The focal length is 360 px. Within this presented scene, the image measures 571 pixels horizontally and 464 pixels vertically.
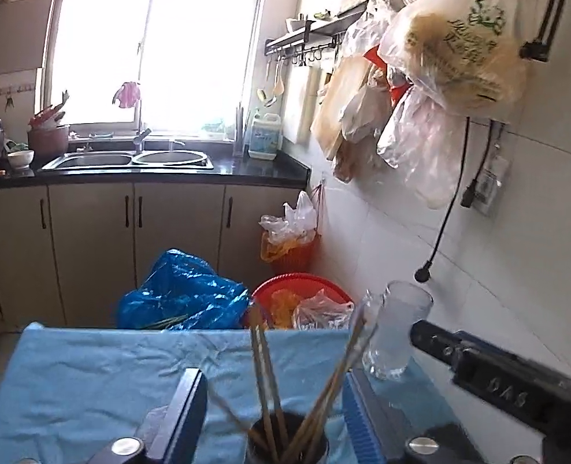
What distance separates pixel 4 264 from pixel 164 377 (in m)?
1.312

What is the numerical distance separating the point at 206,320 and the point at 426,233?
1.785 ft

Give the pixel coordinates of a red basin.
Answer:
(301, 294)

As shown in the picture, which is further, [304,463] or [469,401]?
[469,401]

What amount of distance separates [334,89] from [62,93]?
1.266 metres

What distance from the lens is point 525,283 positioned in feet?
1.713

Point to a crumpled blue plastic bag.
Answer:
(182, 294)

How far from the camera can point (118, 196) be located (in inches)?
51.27

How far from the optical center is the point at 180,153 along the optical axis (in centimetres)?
162.7

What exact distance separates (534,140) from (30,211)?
1.629 m

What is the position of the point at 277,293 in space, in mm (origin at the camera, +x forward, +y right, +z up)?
(1025, -24, -179)

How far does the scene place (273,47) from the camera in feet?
5.374

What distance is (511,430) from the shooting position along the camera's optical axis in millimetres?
484

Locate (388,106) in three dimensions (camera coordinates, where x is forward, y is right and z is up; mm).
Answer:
(893, 274, 344)

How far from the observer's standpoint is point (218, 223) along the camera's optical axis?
4.823 feet

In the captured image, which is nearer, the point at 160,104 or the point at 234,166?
the point at 234,166

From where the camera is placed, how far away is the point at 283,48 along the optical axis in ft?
5.074

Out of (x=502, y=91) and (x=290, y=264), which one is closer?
(x=502, y=91)

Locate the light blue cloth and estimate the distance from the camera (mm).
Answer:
(93, 380), 430 mm

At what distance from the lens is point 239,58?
181.4 cm
